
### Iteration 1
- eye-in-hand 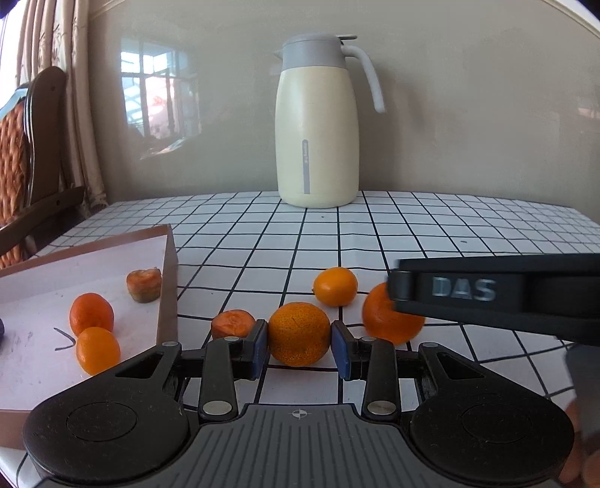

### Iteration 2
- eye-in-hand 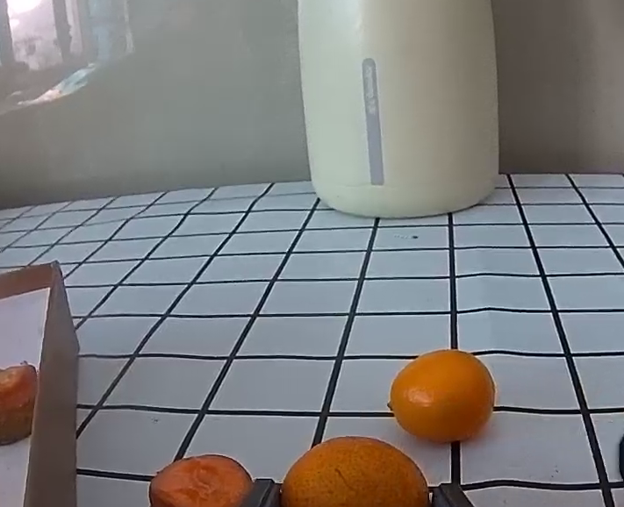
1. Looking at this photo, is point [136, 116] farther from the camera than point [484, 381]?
Yes
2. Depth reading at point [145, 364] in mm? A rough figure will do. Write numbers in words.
Two hundred eighty-one millimetres
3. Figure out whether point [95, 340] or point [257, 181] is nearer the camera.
Point [95, 340]
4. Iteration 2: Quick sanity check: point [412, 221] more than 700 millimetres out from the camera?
No
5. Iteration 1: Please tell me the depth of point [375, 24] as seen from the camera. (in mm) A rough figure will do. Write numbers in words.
Three hundred seventy millimetres
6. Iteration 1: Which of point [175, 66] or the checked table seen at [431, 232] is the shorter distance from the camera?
The checked table seen at [431, 232]
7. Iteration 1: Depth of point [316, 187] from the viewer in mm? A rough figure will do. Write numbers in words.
Three hundred ninety-five millimetres
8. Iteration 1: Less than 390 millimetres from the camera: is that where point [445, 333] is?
Yes
